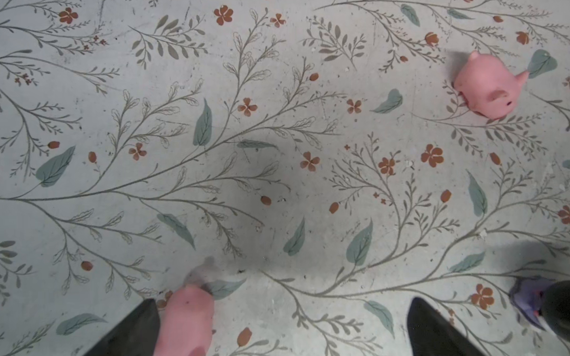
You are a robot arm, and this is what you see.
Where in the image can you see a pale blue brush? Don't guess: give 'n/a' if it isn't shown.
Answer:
n/a
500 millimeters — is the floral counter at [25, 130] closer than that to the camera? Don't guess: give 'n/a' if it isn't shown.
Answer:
yes
